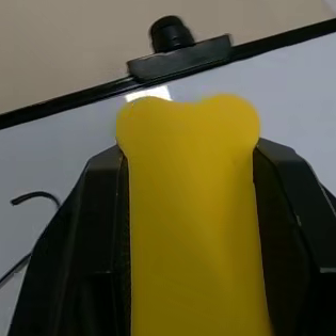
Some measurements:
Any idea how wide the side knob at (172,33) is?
About 1.2cm

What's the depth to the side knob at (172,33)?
About 12.8cm

